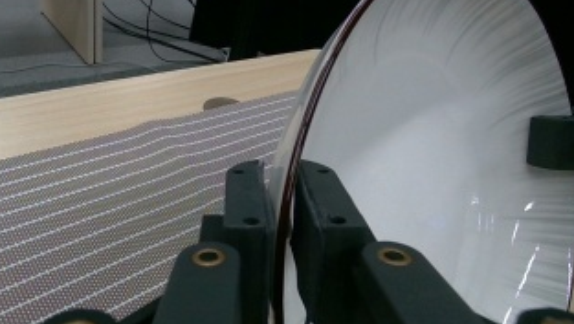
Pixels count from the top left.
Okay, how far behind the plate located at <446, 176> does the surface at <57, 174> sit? approx. 73 mm
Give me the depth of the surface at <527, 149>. approx. 195 mm
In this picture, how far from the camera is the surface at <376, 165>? approx. 163 mm
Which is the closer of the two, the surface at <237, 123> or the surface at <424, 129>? the surface at <424, 129>
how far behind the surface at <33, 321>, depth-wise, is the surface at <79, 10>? approx. 1314 mm
